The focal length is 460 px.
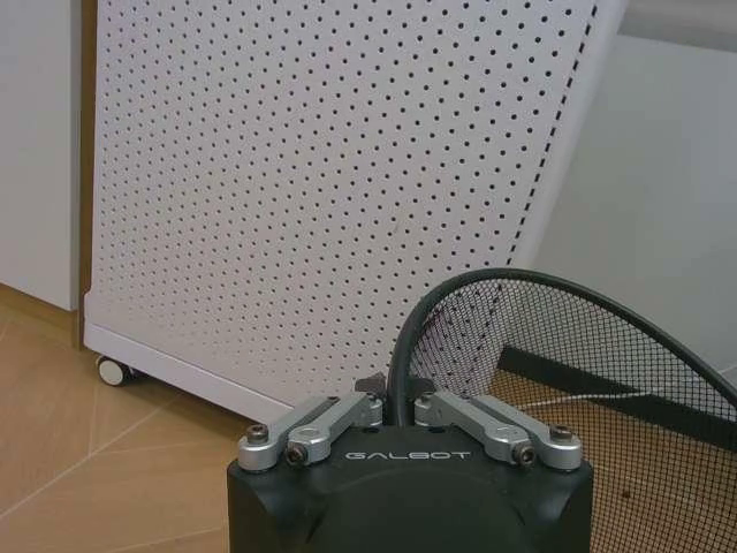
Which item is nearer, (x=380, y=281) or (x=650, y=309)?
(x=380, y=281)

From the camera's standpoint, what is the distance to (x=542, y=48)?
38.8 centimetres

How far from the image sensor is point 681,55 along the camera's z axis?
30.79 inches

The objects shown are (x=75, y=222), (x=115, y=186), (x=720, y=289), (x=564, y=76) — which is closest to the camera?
(x=564, y=76)

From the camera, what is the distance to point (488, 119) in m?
0.416

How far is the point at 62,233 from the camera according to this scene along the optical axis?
2.185 ft

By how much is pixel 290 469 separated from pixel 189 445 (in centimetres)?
53.7

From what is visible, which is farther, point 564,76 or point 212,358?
point 212,358

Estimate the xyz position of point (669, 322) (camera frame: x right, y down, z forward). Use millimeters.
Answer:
(592, 79, 894)

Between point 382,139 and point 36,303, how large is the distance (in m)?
0.714

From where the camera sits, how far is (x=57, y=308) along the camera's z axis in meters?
0.770

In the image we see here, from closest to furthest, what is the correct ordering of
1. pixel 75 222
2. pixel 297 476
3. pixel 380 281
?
pixel 297 476, pixel 380 281, pixel 75 222

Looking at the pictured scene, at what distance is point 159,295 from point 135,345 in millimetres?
93

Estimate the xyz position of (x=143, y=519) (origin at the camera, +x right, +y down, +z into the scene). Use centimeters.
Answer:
(-24.9, 26.0, 49.3)

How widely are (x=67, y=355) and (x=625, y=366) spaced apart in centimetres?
103.9

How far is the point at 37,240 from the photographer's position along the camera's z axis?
0.685 m

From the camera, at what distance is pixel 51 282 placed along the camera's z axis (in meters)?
0.698

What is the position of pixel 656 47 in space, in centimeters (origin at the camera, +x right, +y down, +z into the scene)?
(50.1, -41.0, 79.0)

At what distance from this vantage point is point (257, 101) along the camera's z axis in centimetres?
48.2

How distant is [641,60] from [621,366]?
1.938 ft

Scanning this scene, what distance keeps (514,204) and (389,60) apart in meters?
0.180

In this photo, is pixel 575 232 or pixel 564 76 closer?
pixel 564 76

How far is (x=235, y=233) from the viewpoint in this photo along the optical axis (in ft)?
1.745
